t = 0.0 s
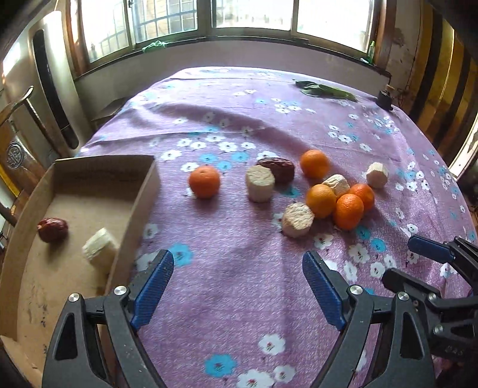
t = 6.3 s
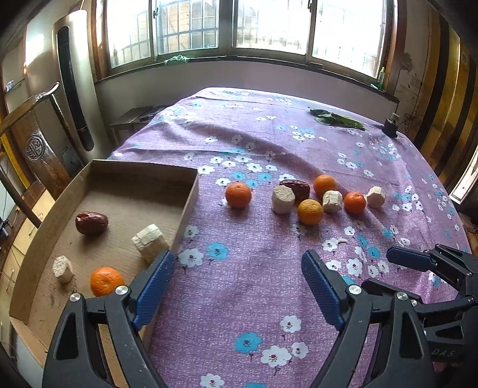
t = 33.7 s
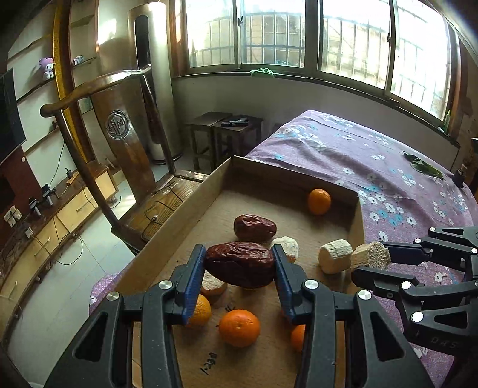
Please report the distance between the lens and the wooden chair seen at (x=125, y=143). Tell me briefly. That's 53.3 centimetres.
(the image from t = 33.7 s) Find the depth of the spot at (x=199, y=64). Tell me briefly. Roughly 156.0 centimetres.
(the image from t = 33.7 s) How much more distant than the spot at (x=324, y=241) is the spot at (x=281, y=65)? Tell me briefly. 97.0 centimetres.
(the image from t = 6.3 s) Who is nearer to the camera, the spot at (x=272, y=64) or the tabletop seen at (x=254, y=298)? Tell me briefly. The tabletop seen at (x=254, y=298) is closest.
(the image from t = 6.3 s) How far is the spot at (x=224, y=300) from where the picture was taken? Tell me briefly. I'd say 16.0 centimetres.
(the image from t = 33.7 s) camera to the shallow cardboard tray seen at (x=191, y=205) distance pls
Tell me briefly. Approximately 22.0 centimetres.
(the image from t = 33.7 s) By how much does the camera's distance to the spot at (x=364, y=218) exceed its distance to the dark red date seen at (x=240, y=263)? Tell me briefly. Around 14.6 centimetres, I think.
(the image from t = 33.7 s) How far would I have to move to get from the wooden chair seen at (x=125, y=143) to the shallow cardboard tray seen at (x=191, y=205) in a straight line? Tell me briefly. My estimate is 50.6 centimetres.
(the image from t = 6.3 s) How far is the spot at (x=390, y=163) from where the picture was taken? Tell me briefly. 35.2 centimetres from the camera.
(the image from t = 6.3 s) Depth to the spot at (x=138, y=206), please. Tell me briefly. Around 22.4 centimetres.
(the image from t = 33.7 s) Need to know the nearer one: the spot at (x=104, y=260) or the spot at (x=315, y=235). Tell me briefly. The spot at (x=315, y=235), I think.
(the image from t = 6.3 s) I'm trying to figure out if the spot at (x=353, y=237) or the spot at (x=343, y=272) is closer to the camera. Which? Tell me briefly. Closer: the spot at (x=343, y=272)
